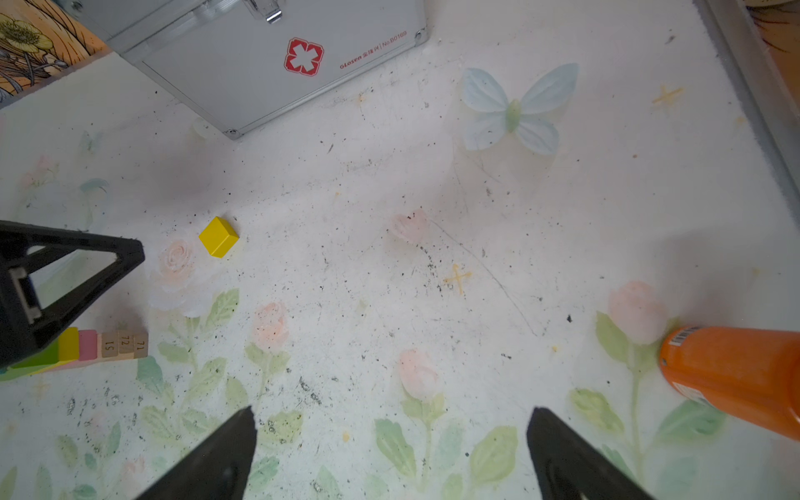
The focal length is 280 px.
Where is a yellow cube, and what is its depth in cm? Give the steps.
Position in the image: (218, 236)
Opposite edges: (207, 250), (229, 225)
Span in the image = √((229 − 207)² + (250 − 225)²) = 33 px
Real span ≈ 3.5 cm
Depth = focal length × real span ÷ span in the image = 280 × 3.5 ÷ 33 = 29.7 cm
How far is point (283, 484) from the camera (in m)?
0.27
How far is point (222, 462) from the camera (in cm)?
7.4
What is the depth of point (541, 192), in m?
0.25
